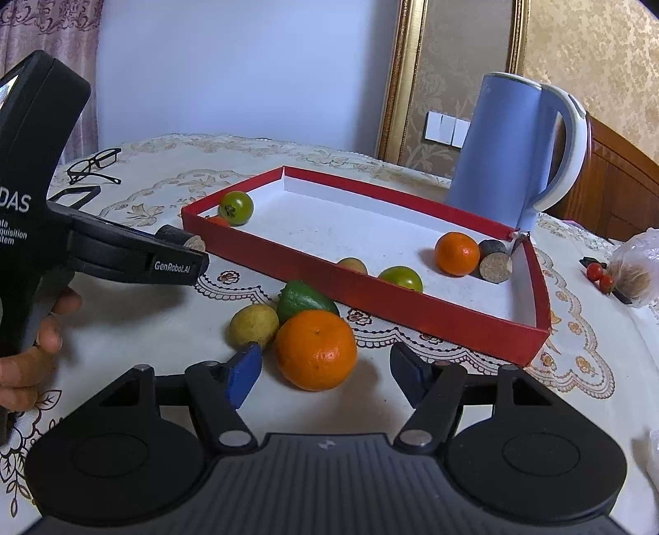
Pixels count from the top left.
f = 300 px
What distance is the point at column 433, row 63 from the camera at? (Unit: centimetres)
71.0

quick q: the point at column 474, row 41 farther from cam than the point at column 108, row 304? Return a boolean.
True

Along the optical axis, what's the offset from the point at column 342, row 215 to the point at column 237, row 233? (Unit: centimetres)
-12.1

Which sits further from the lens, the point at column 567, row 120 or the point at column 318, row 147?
point at column 318, row 147

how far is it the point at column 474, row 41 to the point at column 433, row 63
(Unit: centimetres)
16.7

